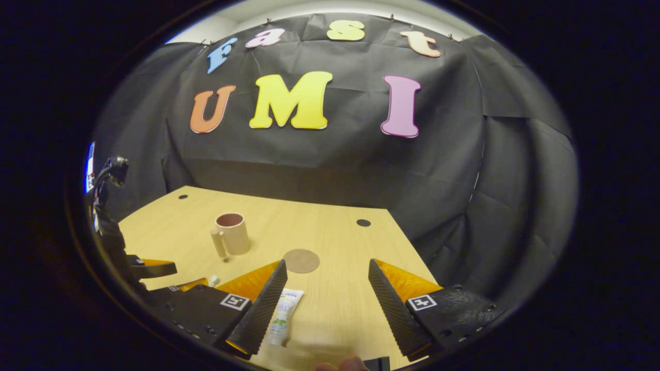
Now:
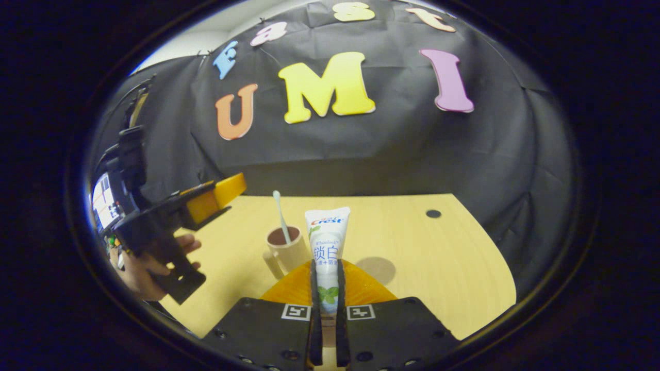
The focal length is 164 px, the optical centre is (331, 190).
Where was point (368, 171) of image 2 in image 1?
[310, 180]
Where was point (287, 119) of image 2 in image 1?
[251, 124]
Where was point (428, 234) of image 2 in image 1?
[355, 239]
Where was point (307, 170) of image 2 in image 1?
[258, 173]
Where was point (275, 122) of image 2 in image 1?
[240, 124]
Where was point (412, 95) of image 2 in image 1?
[362, 117]
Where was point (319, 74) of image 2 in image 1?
[289, 88]
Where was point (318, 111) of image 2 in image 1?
[278, 121]
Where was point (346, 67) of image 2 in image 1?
[313, 85]
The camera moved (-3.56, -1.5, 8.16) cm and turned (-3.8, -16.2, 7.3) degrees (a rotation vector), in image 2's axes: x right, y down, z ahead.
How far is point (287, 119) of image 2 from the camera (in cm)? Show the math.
In image 1: (251, 124)
Lens distortion: too large to triangulate
Depth ≈ 57.9 cm
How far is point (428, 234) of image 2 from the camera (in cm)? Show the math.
In image 1: (355, 239)
Lens distortion: too large to triangulate
Depth ≈ 34.7 cm
